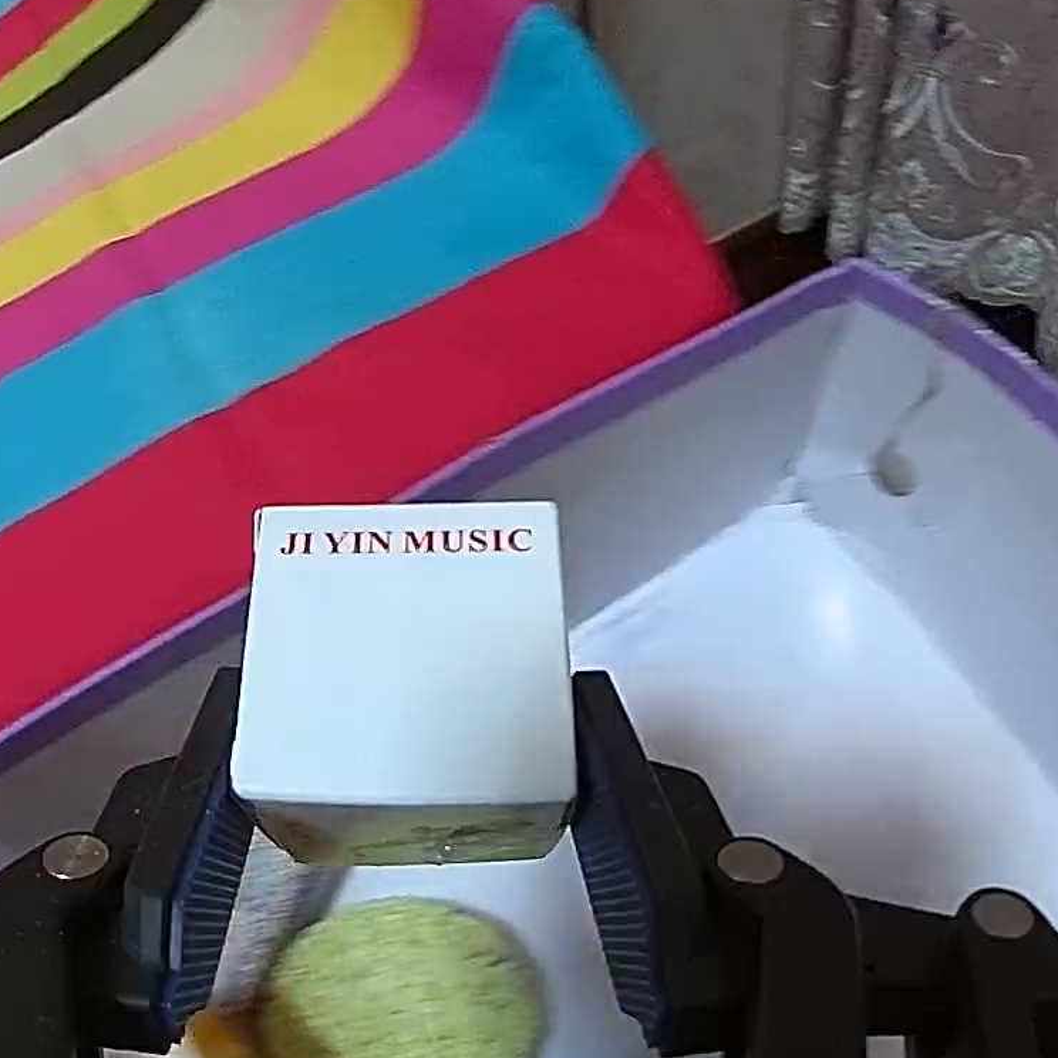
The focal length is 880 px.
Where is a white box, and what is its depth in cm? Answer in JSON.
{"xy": [403, 725], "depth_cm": 9.9}
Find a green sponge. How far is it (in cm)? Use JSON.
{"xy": [403, 1008], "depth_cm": 21.8}
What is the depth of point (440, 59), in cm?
29.5
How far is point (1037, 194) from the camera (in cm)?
71.3
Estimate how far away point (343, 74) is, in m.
0.324
